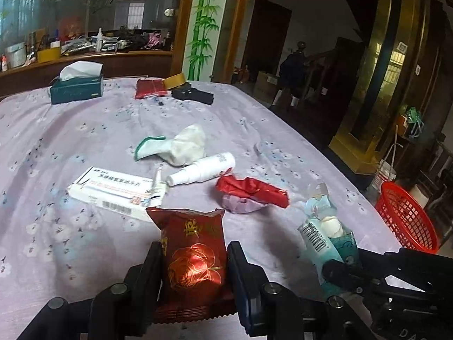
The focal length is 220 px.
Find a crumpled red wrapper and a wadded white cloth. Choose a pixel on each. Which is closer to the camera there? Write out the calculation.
Crumpled red wrapper: at (254, 192), depth ≈ 23.6 cm
Wadded white cloth: at (180, 146), depth ≈ 28.5 cm
Compare the depths: 23.6 < 28.5
Closer: crumpled red wrapper
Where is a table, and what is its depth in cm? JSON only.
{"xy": [22, 155], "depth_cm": 27.5}
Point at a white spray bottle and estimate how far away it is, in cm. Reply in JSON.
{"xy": [203, 169], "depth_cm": 27.5}
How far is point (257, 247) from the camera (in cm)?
21.8
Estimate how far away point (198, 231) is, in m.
0.114
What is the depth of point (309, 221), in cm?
16.4
